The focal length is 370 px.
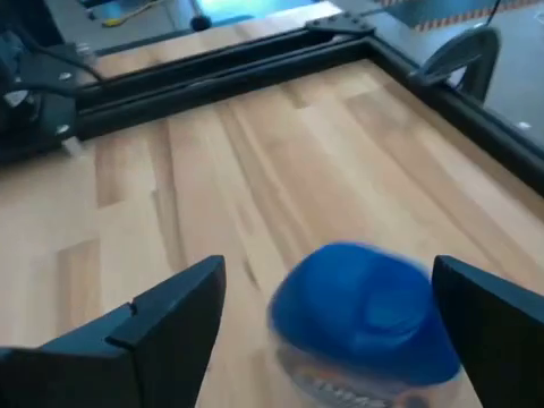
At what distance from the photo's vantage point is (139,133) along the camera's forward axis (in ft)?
1.17

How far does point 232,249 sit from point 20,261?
150 millimetres

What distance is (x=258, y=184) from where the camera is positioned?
0.29 metres

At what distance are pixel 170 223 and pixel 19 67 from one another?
0.841 ft

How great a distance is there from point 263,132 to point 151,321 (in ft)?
0.92

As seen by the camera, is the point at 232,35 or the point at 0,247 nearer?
the point at 0,247

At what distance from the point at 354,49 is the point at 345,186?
0.20 meters

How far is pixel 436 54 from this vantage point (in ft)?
1.03

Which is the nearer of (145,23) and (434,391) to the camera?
(434,391)

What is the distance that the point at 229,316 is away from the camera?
21.4 cm

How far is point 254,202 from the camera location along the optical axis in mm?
275

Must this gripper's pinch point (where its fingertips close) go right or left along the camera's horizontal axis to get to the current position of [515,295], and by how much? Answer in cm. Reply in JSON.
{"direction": "right", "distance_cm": 3.3}

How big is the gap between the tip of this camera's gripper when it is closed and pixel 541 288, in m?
0.17

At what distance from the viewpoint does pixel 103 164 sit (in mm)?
331

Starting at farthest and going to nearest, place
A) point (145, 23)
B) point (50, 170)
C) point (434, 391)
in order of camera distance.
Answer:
point (145, 23) → point (50, 170) → point (434, 391)

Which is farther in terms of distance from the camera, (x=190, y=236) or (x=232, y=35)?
(x=232, y=35)

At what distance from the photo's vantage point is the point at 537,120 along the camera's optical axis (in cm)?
154.9

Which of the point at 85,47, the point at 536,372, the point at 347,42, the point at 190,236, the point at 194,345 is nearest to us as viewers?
the point at 536,372

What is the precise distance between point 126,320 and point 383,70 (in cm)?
38.0

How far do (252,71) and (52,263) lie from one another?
24.6cm

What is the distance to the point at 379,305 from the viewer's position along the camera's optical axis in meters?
0.10

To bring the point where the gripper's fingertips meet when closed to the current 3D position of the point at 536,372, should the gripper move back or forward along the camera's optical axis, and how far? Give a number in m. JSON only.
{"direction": "back", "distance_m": 0.045}

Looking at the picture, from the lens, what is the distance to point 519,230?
0.23m

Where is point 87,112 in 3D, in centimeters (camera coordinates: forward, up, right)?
(35.8, 8.6, -17.3)

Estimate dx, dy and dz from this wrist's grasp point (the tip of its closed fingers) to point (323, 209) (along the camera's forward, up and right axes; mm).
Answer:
(153, 16, 19)

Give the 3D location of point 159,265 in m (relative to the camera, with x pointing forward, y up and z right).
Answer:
(0.247, -0.041, -0.074)

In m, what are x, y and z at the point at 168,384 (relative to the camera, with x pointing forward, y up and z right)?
(0.072, -0.035, -0.020)
